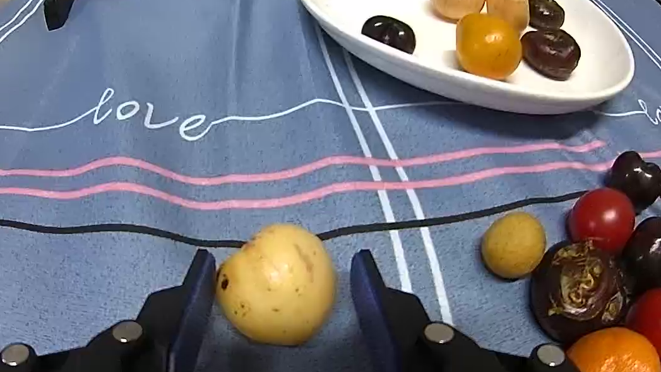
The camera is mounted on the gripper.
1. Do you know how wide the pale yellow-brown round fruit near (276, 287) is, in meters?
0.034 m
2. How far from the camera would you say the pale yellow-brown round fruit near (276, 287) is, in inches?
3.8 in
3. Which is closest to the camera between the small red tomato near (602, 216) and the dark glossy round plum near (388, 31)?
the small red tomato
